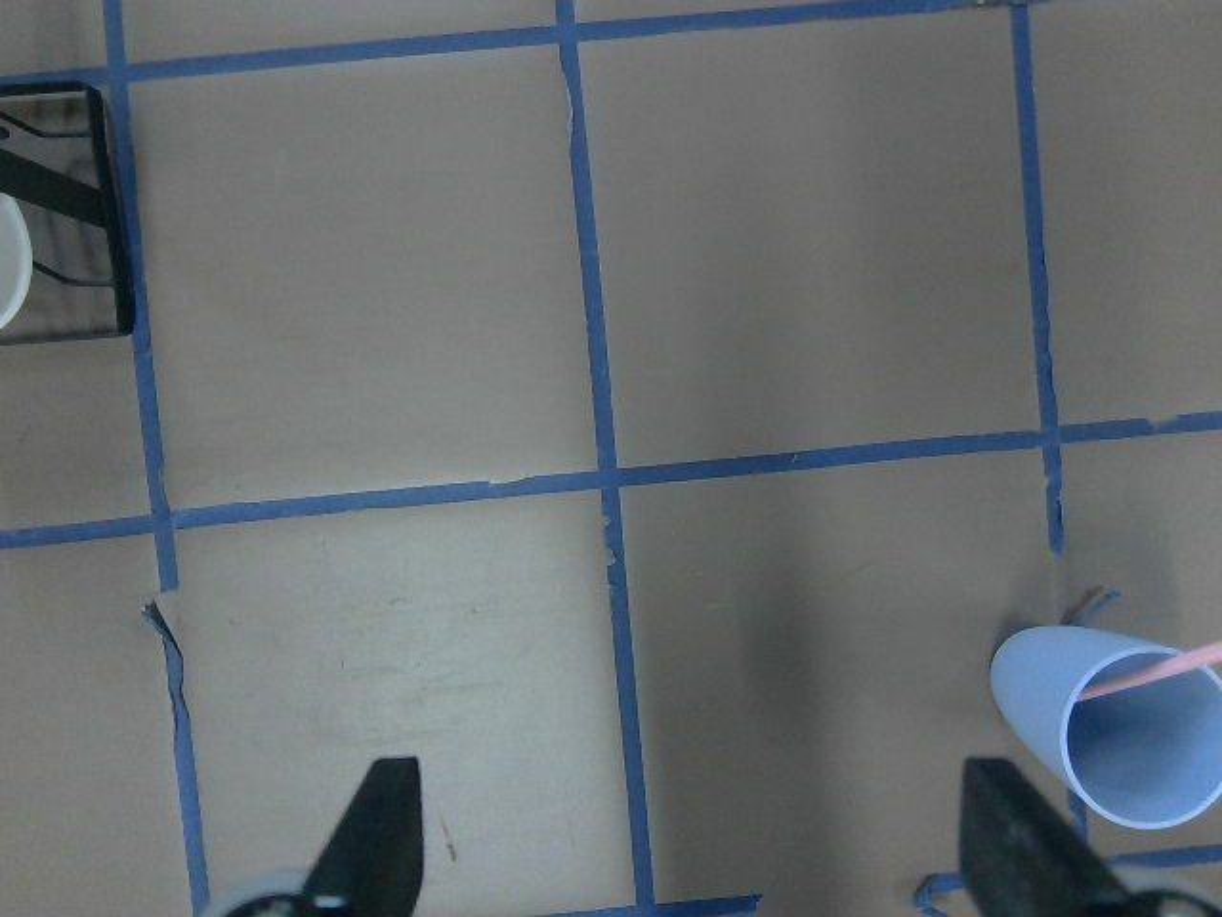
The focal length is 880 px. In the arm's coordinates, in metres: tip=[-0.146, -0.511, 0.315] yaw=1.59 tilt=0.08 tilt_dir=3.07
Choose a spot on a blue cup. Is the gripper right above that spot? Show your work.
Blue cup: at (1138, 749)
Going straight down, the gripper lands at: (635, 553)
Error right in the image ~ 0.243 m
Error up in the image ~ -0.094 m
Image right, in the arm's axes = (cos(yaw), sin(yaw)) = (cos(1.59), sin(1.59)) = (-0.019, 1.000)
Image up, in the arm's axes = (-sin(yaw), cos(yaw)) = (-1.000, -0.019)
Move = error right * image right + error up * image up = 0.243 * (-0.019, 1.000) + (-0.094) * (-1.000, -0.019) = (0.089, 0.245) m
New position = tip + move = (-0.146, -0.511) + (0.089, 0.245) = (-0.057, -0.266) m
Length of the move = sqrt(0.089**2 + 0.245**2) = 0.261 m
Lined up (within 0.02 m)? 0.261 >= 0.02, so no
